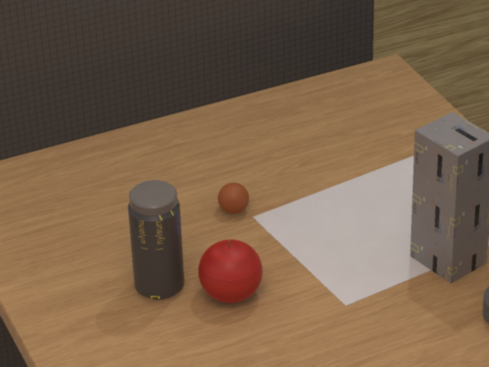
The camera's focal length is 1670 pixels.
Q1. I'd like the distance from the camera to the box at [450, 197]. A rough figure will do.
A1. 2.1 m

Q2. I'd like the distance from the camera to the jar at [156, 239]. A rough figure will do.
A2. 2.1 m

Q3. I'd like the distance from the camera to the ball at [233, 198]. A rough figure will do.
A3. 2.2 m

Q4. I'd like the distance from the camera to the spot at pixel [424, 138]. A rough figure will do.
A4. 2.1 m

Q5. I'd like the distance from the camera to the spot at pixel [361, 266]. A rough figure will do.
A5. 2.2 m

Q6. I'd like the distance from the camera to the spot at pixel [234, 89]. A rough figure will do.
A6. 2.6 m

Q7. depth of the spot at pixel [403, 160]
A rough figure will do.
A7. 2.4 m

